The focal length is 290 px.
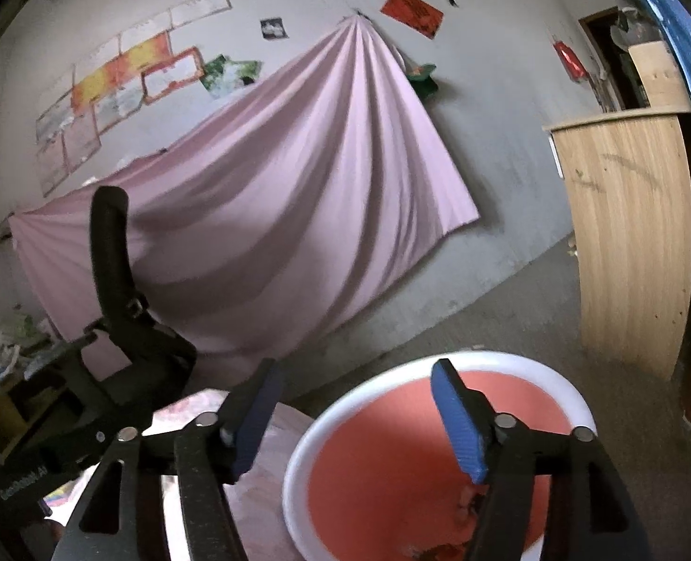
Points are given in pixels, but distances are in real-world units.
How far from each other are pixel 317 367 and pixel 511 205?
1.276 m

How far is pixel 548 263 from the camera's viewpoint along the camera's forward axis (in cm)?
133.8

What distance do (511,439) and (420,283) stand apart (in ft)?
3.972

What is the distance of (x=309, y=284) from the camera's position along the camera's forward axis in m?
1.070

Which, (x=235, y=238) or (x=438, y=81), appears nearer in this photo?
(x=235, y=238)

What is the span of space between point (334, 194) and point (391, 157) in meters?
0.279

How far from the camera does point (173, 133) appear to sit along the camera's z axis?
0.883 metres

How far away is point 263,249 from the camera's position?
996mm

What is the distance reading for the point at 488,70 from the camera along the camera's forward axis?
1190mm

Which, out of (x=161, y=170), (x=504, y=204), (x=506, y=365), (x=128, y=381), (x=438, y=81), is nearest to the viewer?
(x=506, y=365)

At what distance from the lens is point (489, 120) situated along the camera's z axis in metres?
1.230

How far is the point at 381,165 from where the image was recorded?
106.7 centimetres

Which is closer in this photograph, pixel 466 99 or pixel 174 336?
pixel 174 336

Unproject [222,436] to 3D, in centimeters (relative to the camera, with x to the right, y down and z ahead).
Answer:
(-3.7, 4.7, 7.2)

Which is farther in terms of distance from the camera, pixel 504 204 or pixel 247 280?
pixel 504 204

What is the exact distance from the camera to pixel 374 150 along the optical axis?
104.7 cm

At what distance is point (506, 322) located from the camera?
1.085 m

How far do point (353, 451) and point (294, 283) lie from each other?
0.824 m

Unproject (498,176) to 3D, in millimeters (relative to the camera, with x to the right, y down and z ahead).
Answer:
(788, -544, 1283)

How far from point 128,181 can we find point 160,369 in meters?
0.693

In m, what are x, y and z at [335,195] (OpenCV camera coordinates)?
(-0.037, -0.318, 1.051)

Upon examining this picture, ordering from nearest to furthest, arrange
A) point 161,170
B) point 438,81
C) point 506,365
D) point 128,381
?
point 506,365 → point 128,381 → point 161,170 → point 438,81

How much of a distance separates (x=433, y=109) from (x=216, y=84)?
0.972 meters
